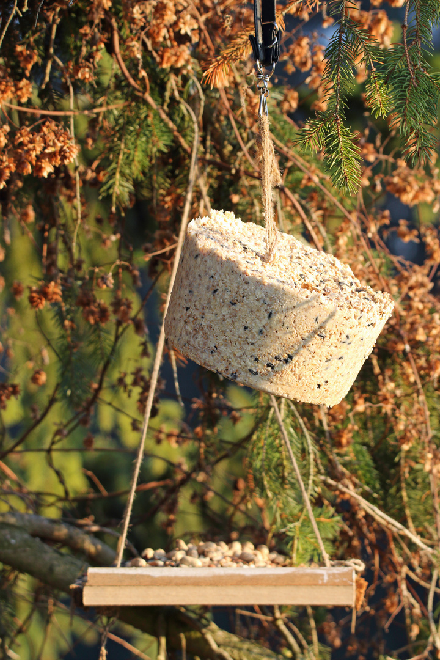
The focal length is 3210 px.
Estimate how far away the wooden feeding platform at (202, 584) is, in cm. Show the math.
Opposite edges: (83, 585), (355, 585)
True size: about 20.4 cm
Size in pixels = 355 - 83 = 272 px
Depth = focal length * true size / size in pixels = 3210 * 20.4 / 272 = 240.7 cm
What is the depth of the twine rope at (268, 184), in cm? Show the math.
Opposite edges: (263, 112), (272, 259)
True size: about 10.6 cm
Size in pixels = sqrt((272 - 263)^2 + (259 - 112)^2) = 147 px
Depth = focal length * true size / size in pixels = 3210 * 10.6 / 147 = 231.5 cm
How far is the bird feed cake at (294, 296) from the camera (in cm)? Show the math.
Opposite edges: (179, 265), (368, 355)
True size: about 15.1 cm
Size in pixels = sqrt((368 - 179)^2 + (355 - 265)^2) = 209 px
Depth = focal length * true size / size in pixels = 3210 * 15.1 / 209 = 231.9 cm
